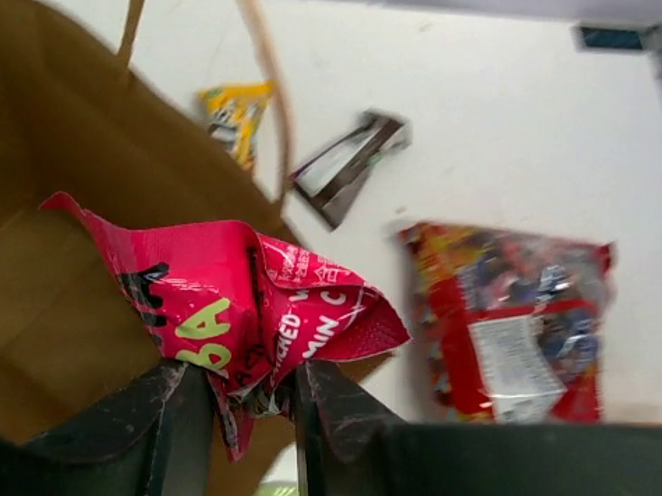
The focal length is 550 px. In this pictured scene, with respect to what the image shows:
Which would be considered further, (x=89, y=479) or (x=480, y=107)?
(x=480, y=107)

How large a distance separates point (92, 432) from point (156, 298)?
1.82 inches

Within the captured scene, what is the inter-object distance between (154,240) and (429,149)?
0.47 metres

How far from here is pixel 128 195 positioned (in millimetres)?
280

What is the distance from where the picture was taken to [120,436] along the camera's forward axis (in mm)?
74

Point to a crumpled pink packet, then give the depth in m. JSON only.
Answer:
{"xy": [244, 303], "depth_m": 0.122}

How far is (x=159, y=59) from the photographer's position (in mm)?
478

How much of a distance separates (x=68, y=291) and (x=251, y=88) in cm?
23.1

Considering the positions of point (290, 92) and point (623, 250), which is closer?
point (290, 92)

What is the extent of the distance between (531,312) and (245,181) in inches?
13.89

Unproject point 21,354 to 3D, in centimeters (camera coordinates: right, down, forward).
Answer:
(-22.8, 7.8, 37.7)

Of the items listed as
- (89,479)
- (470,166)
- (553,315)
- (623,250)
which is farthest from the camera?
(623,250)

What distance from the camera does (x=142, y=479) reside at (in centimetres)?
8.0

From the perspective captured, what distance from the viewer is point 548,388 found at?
45.1 centimetres

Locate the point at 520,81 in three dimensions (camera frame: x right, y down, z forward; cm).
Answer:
(20.6, -18.2, 63.2)

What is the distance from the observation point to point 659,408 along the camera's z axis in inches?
23.48

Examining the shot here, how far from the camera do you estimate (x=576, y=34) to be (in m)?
0.68

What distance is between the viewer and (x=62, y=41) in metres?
0.20
